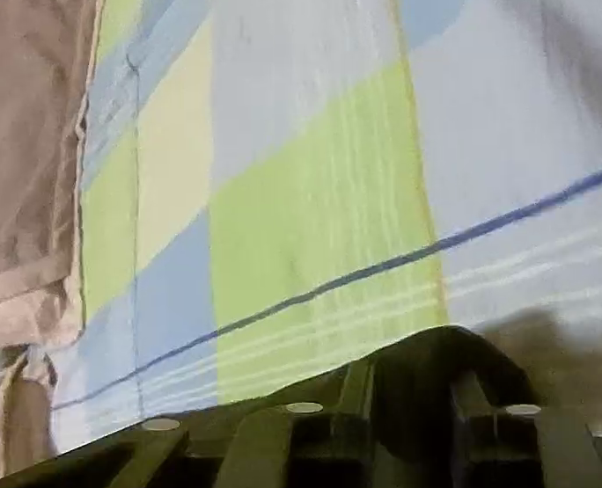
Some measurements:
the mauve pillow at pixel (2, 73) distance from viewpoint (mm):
825
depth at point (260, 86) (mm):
352
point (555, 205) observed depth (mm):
174
